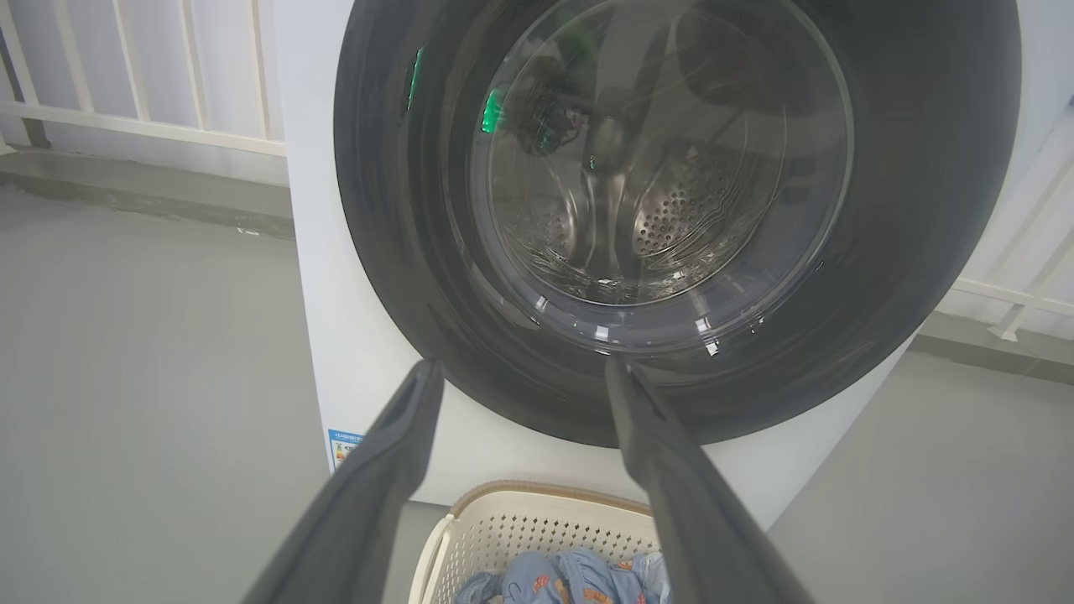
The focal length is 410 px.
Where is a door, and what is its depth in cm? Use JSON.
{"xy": [403, 252], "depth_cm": 34.4}
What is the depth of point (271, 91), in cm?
110.3
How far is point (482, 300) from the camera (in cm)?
37.9
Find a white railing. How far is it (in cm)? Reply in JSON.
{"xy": [140, 122], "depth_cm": 118.1}
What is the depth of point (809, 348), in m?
0.36
